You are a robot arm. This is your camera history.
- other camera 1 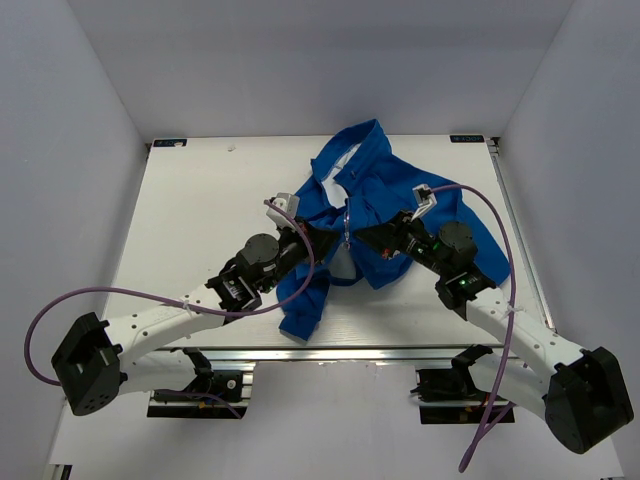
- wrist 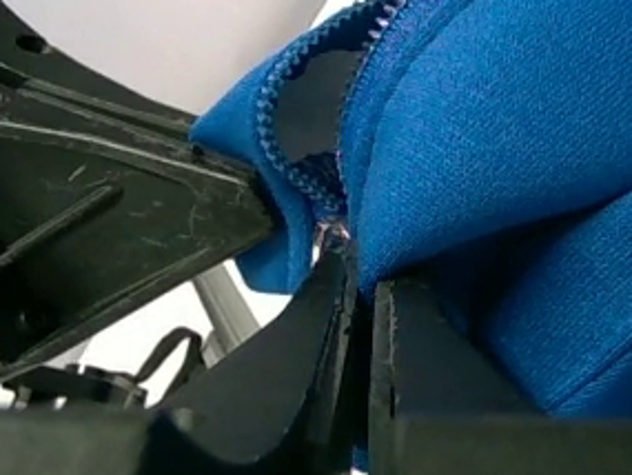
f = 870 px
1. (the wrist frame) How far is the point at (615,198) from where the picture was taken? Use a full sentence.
The camera is separated from the point at (615,198) by 5 inches.
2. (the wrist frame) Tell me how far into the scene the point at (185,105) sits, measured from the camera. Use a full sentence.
Seen from the camera, the point at (185,105) lies at a depth of 33 inches.
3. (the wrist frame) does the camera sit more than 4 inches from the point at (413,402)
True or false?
False.
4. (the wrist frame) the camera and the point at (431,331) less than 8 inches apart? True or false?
True.
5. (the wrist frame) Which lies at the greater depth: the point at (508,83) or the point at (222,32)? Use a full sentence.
From the camera's viewpoint, the farther of the point at (508,83) and the point at (222,32) is the point at (222,32).
